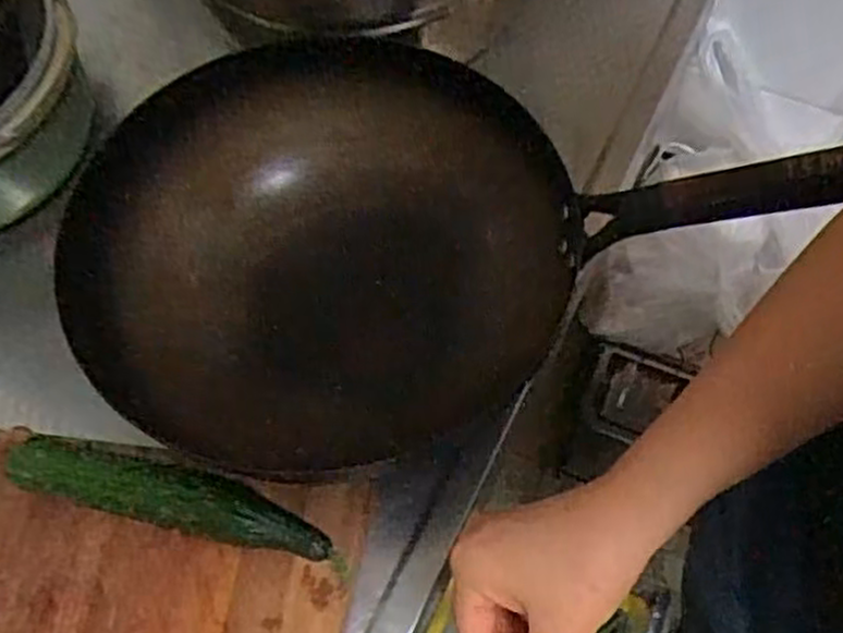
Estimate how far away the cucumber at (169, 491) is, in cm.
48.5
